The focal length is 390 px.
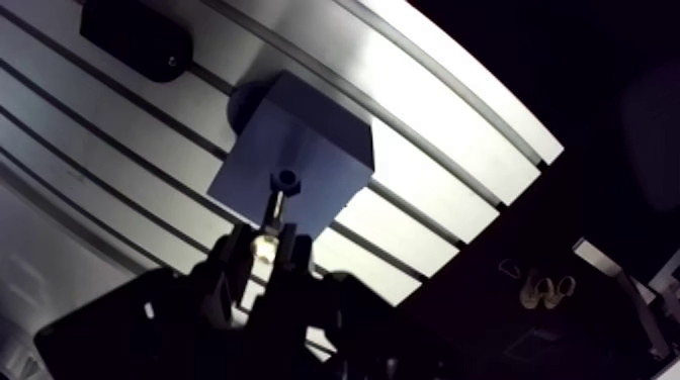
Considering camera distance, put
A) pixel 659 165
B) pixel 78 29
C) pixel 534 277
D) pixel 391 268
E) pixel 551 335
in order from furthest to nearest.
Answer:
pixel 551 335
pixel 534 277
pixel 659 165
pixel 391 268
pixel 78 29

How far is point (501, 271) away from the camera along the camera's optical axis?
160.4cm

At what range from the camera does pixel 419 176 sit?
0.29 metres

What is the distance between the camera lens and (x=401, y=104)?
0.869ft

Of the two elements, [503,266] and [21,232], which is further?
[503,266]

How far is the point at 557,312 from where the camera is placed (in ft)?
5.71

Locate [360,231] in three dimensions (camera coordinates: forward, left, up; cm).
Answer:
(32.5, -2.1, -2.6)

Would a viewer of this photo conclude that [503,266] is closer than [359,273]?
No

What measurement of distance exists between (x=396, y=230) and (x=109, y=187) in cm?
26.9

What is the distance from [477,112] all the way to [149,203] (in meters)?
0.29

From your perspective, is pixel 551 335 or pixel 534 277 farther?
pixel 551 335

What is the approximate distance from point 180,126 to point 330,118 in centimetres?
13.3

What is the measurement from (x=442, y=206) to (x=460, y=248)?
0.05m

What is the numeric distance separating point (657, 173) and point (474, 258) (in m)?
0.92

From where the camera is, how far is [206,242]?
1.126 feet

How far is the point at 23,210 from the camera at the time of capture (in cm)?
32.8

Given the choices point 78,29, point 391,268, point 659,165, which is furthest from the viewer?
point 659,165

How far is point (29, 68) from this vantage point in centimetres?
25.6

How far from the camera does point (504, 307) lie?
5.670ft

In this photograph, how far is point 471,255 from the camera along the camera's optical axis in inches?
61.40

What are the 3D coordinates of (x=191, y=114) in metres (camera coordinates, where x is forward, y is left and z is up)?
(0.278, 0.110, 0.066)

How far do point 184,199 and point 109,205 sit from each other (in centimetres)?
8.8

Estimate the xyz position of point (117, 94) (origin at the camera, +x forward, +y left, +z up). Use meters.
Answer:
(0.271, 0.177, 0.086)
